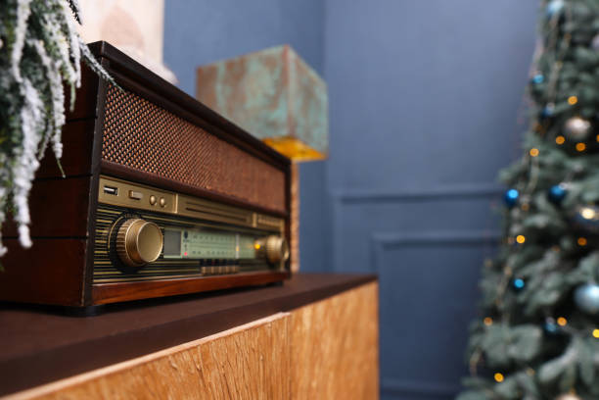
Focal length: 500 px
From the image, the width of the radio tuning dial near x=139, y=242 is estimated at 0.05 metres.
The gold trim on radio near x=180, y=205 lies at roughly 0.59 metres from the camera.
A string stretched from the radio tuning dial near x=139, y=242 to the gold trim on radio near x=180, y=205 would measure 0.10 metres.
